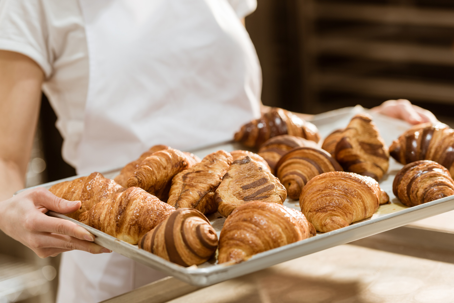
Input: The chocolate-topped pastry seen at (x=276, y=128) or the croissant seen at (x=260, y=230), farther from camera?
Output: the chocolate-topped pastry
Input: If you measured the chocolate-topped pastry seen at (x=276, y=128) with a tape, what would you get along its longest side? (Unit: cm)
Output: 14.7 centimetres
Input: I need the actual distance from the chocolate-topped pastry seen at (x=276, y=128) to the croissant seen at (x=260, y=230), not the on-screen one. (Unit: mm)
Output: 479 millimetres
